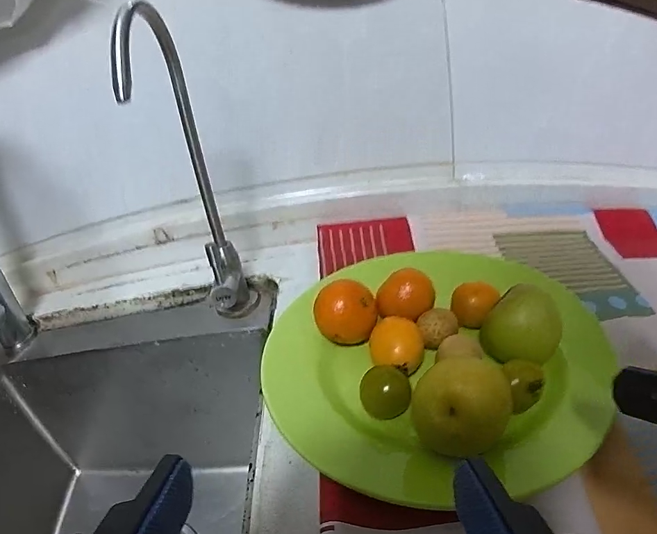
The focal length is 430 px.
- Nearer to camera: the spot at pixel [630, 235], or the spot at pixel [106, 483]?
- The spot at pixel [630, 235], it seems.
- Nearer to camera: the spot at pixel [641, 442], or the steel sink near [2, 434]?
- The spot at pixel [641, 442], it seems.
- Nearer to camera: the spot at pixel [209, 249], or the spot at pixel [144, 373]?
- The spot at pixel [209, 249], it seems.
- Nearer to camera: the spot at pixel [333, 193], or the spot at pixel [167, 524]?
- The spot at pixel [167, 524], it seems.
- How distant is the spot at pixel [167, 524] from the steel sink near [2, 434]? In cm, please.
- approx 42.6 cm
